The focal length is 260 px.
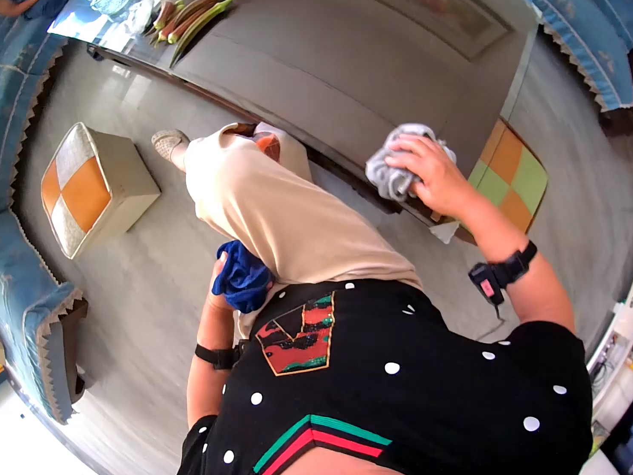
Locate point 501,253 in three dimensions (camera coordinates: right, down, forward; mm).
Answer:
(259, 22, 301)

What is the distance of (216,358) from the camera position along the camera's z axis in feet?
1.256

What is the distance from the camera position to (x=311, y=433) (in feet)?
0.511

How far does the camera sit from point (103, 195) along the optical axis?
561 mm

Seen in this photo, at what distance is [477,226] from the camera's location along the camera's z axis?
1.033 ft

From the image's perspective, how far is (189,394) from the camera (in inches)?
13.30

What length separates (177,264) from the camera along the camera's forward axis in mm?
934

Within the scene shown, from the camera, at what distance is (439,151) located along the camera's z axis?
0.347 metres

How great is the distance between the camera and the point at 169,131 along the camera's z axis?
2.084ft

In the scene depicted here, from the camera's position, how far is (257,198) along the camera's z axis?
1.027 feet

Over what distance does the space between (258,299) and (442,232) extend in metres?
0.334

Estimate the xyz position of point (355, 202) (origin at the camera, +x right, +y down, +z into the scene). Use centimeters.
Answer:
(13.2, -11.9, 88.6)

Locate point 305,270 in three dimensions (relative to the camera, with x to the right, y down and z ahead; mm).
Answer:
(-16, 49, 389)

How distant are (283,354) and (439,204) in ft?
0.919
